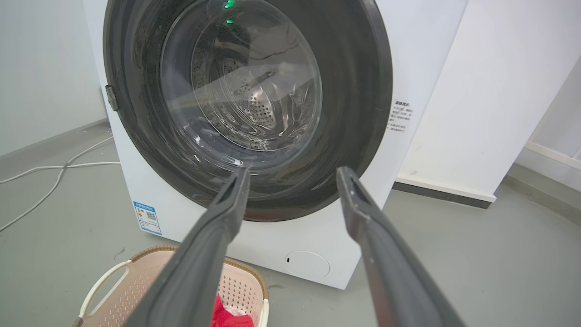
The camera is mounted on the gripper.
Prompt: Give me the depth of the spot at (x=467, y=164). In centimetres, please. Leave out the unit.
Response: 94

Prompt: Estimate the camera's range to the spot at (x=174, y=270). In centimetres, please. Leave out the unit.
Response: 7

Prompt: Tell me how far into the scene the spot at (x=361, y=287) sits, measured from the camera. In centimetres, please. Leave out the unit.
Response: 62

Prompt: Pick the nearer of the spot at (x=288, y=246) and the spot at (x=438, y=230).
Response: spot at (x=288, y=246)

Prompt: How far back from the lens is the spot at (x=151, y=149) (centimetres)? Leave out the unit.
Response: 47

Prompt: how far away is the spot at (x=44, y=296) from the camera in this shot
In centimetres, please. Leave out the unit.
Response: 51

